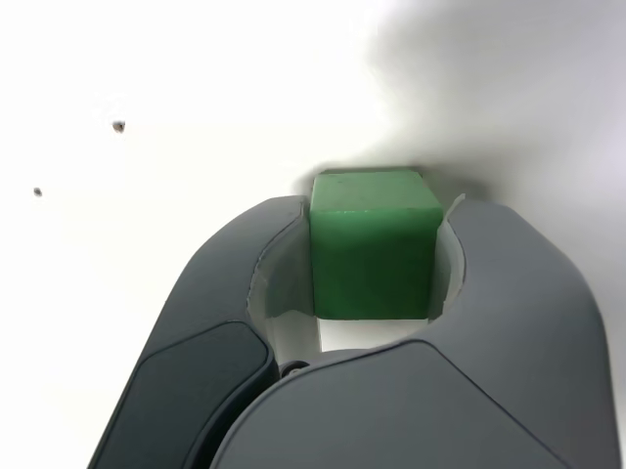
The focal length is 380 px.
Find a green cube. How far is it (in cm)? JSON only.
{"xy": [375, 220], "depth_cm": 10.8}
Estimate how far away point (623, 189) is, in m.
0.149
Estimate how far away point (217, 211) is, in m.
0.174
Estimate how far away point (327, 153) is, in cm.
15.7
